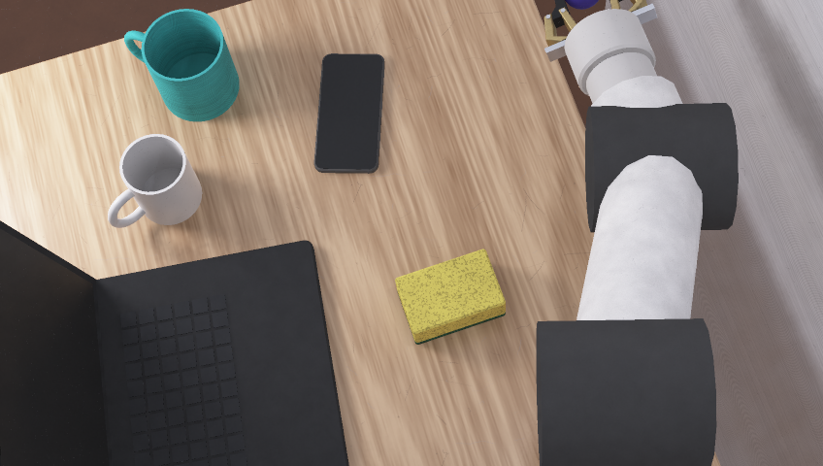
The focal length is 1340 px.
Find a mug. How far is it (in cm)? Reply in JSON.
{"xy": [187, 55], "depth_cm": 152.6}
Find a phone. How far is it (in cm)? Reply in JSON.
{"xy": [349, 114], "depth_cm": 148.1}
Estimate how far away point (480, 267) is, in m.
1.37
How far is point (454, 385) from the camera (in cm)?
136.3
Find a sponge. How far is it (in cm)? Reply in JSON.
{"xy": [450, 296], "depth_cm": 135.9}
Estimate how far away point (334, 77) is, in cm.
150.0
